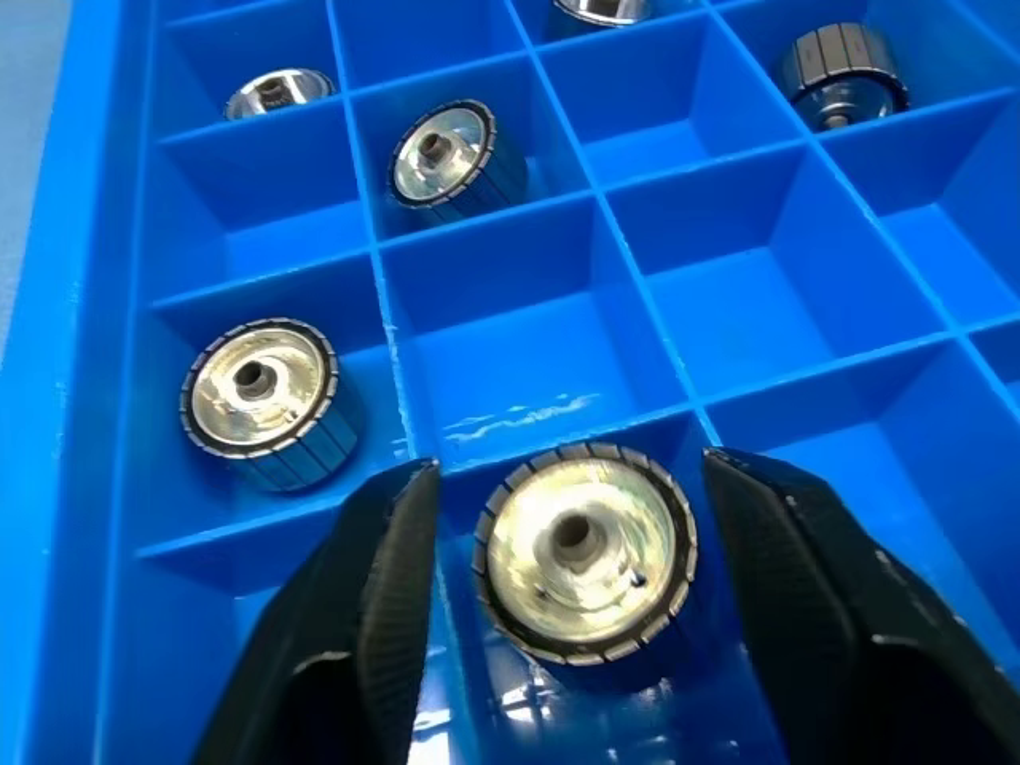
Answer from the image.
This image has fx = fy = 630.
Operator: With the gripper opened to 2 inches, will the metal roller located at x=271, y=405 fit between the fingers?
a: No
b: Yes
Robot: b
